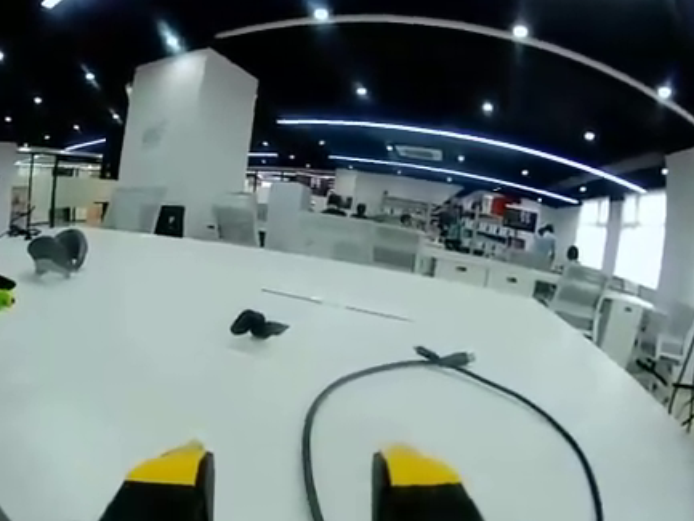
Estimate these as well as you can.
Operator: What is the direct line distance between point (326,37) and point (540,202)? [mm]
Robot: 5083 mm
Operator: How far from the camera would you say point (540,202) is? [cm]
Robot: 584.8 cm
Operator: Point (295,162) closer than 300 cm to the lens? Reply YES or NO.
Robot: NO
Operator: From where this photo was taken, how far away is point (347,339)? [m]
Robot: 0.444 m
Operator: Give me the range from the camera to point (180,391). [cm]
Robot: 24.0 cm
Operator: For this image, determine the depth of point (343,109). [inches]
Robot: 188.5 in
